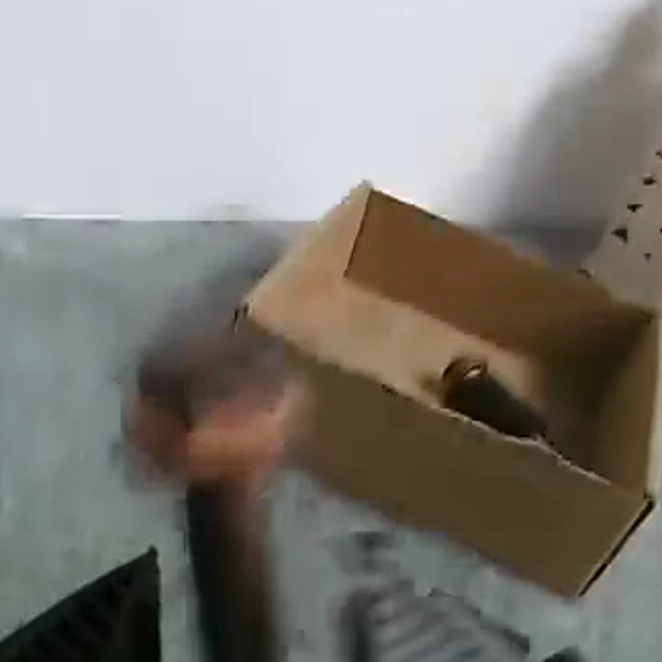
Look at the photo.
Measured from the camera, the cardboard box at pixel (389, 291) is 46 cm away.
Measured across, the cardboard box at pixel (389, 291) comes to 15 cm.
